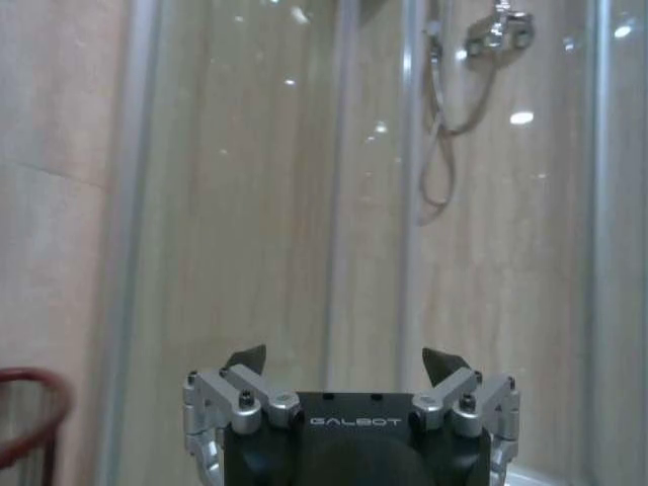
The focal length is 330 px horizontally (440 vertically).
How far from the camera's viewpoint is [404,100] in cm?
117.3

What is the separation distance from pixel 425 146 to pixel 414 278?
1.125 feet

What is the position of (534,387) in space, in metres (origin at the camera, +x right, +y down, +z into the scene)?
(0.590, 0.285, 0.936)

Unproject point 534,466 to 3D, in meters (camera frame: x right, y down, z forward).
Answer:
(0.575, 0.441, 0.912)

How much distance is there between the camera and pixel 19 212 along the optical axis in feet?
1.342

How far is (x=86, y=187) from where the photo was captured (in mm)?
474

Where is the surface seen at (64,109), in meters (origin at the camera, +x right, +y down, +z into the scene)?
(-0.355, -0.146, 0.452)

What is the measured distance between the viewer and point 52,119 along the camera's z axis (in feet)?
1.442

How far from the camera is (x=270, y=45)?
82.4 centimetres

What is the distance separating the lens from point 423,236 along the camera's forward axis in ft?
3.619

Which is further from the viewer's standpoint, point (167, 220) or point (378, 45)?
point (378, 45)

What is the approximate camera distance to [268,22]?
0.817 m

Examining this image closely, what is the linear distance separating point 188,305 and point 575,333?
1002mm

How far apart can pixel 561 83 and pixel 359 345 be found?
0.881 m

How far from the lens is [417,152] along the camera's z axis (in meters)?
1.138

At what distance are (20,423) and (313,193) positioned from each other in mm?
794

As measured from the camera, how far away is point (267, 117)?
82.9 centimetres

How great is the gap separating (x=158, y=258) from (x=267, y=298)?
34.1cm

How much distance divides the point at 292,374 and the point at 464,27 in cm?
101.9

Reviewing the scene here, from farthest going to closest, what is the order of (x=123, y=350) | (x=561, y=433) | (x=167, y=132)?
(x=561, y=433) → (x=167, y=132) → (x=123, y=350)

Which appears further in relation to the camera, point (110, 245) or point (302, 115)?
point (302, 115)

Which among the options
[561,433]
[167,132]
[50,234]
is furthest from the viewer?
[561,433]

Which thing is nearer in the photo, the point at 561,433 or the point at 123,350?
the point at 123,350
